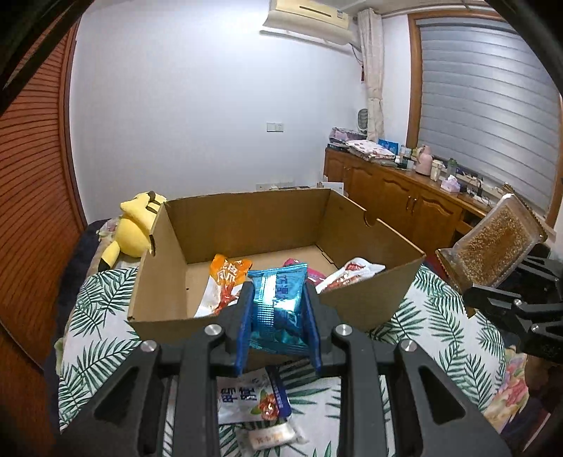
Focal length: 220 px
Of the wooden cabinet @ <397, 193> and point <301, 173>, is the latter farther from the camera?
Yes.
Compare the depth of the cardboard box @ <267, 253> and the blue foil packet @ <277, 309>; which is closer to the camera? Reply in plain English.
It's the blue foil packet.
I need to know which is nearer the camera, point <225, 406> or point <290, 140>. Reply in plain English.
Looks like point <225, 406>.
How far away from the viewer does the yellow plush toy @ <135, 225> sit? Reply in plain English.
About 70.7 cm from the camera.
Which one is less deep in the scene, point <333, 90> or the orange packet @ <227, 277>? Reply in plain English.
It looks like the orange packet @ <227, 277> is nearer.
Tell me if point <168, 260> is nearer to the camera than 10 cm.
No.
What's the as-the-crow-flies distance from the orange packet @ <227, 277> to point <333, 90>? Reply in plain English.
I'd say 230.0 cm.
